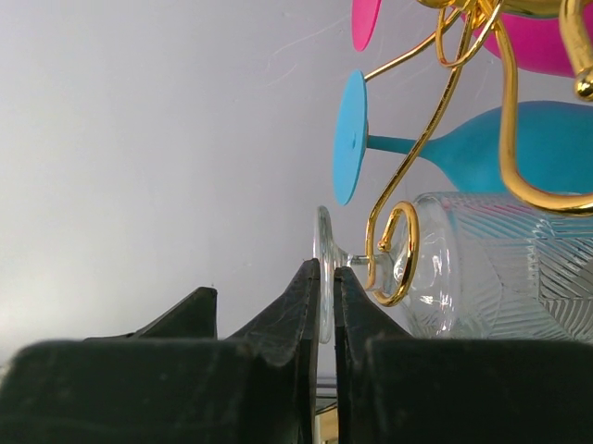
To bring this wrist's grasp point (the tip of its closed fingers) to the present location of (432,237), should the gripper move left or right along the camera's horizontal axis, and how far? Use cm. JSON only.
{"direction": "right", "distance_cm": 4.1}

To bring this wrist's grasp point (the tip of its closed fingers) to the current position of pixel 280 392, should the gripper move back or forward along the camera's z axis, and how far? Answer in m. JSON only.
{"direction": "back", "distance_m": 0.100}

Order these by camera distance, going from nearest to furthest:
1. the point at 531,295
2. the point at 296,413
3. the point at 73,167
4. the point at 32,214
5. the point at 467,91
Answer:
the point at 296,413, the point at 531,295, the point at 467,91, the point at 73,167, the point at 32,214

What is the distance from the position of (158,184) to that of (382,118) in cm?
27.2

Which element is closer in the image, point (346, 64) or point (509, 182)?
point (509, 182)

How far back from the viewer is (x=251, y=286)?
1.935 ft

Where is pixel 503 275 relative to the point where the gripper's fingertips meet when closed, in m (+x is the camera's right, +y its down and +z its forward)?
(0.061, 0.002, -0.014)

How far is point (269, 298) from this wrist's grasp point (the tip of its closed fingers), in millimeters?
467

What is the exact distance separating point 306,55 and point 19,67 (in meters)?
0.28

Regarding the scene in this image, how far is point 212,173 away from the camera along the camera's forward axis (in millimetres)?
482

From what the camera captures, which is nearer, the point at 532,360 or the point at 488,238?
the point at 532,360

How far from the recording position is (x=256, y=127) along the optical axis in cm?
44.9

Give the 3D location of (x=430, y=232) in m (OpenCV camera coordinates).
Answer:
(0.052, 0.004, 0.152)

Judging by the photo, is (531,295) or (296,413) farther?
(531,295)

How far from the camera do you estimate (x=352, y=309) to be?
0.09 m

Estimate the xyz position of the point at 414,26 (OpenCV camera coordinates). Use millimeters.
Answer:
(117, -194, 385)

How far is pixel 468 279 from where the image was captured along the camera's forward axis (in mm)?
136

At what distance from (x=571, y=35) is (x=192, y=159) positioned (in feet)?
1.44

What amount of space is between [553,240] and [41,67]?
0.47 m

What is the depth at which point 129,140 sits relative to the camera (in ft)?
1.51

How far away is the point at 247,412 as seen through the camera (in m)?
0.03

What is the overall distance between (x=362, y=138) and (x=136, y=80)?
315 millimetres

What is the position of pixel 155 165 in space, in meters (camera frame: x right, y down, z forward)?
(-0.160, -0.065, 0.476)

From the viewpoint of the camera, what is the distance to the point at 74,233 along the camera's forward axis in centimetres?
53.5

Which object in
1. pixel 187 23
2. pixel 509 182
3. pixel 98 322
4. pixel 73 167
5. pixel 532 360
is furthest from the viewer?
pixel 98 322

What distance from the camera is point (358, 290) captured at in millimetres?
107

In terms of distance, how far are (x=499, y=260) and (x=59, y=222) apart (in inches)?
20.98
